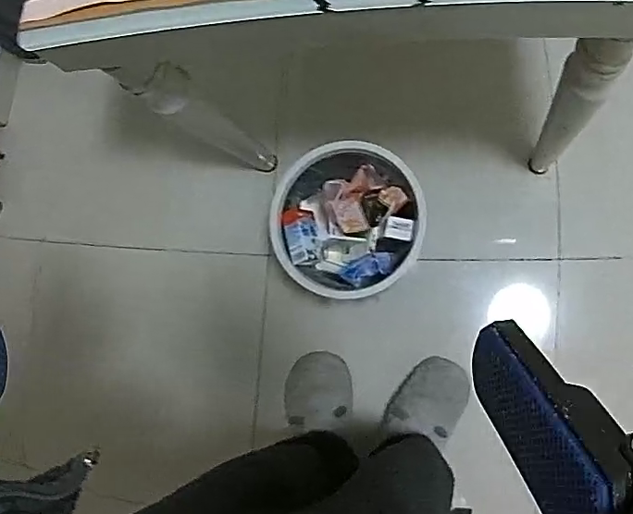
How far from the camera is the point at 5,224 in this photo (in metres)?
1.337

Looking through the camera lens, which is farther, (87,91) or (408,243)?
(87,91)

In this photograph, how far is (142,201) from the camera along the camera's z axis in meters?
1.250

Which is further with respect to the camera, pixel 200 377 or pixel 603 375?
pixel 200 377

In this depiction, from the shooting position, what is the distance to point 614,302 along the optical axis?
1.009 meters

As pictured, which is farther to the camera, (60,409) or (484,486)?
(60,409)

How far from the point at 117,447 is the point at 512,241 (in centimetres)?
95.2

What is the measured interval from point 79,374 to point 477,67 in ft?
3.695

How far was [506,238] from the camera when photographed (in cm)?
107.1

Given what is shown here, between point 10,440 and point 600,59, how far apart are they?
1476 millimetres

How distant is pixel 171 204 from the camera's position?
1234mm

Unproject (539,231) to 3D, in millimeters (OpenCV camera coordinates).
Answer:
(439, -37, 1057)

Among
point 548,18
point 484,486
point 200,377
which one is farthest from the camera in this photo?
point 200,377

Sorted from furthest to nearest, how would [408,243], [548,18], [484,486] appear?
[484,486] > [408,243] > [548,18]

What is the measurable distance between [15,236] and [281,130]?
0.747 meters

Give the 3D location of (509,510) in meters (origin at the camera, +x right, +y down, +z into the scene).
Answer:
(0.392, 0.515, 1.014)

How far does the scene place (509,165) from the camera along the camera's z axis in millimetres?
1084

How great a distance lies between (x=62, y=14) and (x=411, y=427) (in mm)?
861

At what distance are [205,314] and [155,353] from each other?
14.9 centimetres

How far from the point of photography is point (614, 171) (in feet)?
3.387

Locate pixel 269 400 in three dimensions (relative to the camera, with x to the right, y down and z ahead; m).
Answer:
(-0.089, 0.296, 1.139)

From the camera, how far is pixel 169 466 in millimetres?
1170

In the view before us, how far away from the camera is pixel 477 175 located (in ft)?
3.593
